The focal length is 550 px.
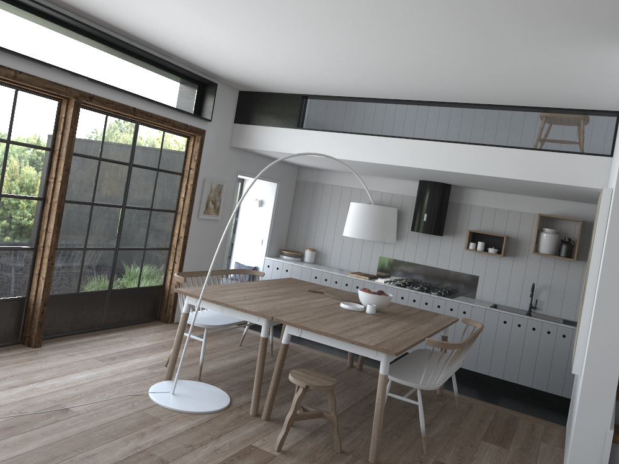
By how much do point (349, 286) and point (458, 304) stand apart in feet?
4.59

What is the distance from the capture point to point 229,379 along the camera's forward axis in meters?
4.77

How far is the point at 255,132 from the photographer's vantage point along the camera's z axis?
6518 millimetres

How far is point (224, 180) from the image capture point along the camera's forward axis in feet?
22.0

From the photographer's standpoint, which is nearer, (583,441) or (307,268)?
(583,441)

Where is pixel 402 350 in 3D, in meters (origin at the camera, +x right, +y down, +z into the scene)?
(0.61, 0.78, 3.71)

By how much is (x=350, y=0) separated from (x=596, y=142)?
3.00m

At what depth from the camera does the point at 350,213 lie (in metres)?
4.62

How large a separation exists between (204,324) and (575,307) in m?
4.54

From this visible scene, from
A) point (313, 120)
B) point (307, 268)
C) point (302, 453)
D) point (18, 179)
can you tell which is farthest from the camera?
point (307, 268)

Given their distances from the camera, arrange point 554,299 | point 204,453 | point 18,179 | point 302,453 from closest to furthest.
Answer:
1. point 204,453
2. point 302,453
3. point 18,179
4. point 554,299

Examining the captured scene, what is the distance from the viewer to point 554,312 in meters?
6.83

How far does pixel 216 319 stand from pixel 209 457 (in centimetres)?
164

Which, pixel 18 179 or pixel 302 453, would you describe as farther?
pixel 18 179

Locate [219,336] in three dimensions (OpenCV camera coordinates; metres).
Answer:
(-1.00, 1.15, 6.08)

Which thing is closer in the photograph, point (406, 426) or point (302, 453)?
point (302, 453)

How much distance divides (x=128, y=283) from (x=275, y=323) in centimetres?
225

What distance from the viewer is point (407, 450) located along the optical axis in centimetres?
401

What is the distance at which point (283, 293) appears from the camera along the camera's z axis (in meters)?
5.12

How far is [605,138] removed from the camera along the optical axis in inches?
197

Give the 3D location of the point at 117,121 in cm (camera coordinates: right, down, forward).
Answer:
(-187, -107, 518)

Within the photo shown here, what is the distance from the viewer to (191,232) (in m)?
6.31

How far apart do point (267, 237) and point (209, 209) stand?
1.60 metres
